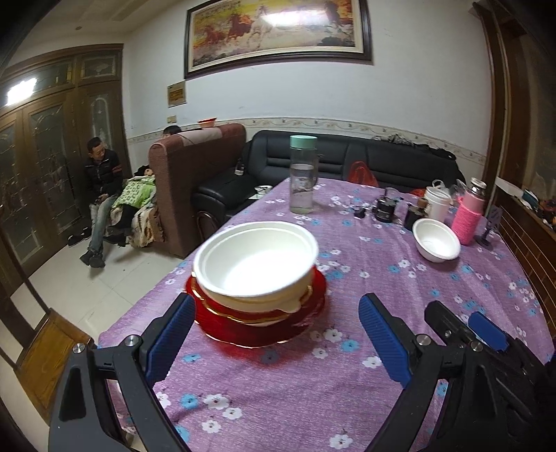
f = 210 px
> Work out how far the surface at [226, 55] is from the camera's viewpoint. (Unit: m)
1.518 m.
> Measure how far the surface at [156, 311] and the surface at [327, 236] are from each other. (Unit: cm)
38.4 cm.
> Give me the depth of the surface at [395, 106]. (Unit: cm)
134.1 cm.
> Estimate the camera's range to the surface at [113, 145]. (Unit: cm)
222.9 cm.
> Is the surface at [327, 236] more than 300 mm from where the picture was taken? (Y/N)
Y.
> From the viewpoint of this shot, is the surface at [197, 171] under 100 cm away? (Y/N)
N.
